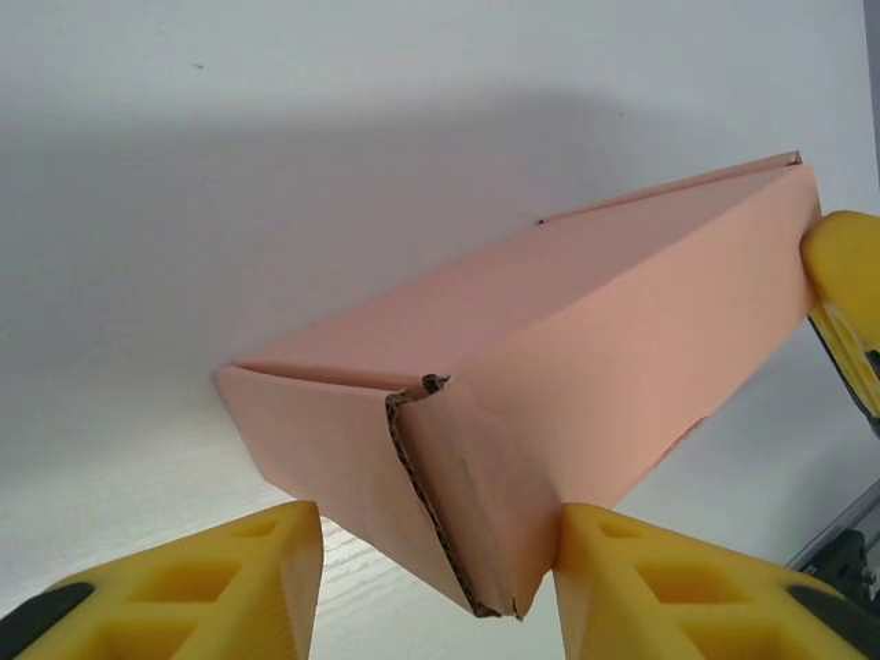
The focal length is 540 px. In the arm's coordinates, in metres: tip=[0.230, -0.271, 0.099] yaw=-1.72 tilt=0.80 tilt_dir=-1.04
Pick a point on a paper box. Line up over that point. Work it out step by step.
Paper box: pixel (520, 381)
Where the gripper would land: (446, 530)
Error right in the image ≈ 0.004 m
Error up in the image ≈ 0.026 m
Image right, in the arm's axes = (cos(yaw), sin(yaw)) = (cos(-1.72), sin(-1.72)) = (-0.149, -0.989)
Image up, in the arm's axes = (-sin(yaw), cos(yaw)) = (0.989, -0.149)
Move = error right × image right + error up × image up = 0.004 × (-0.149, -0.989) + 0.026 × (0.989, -0.149) = (0.025, -0.008) m
Target = tip + move = (0.230, -0.271) + (0.025, -0.008) = (0.255, -0.279) m
Distance to move = √(0.025² + (-0.008)²) = 0.026 m
Lined up already (within 0.02 m)? 0.026 ≥ 0.02, so no
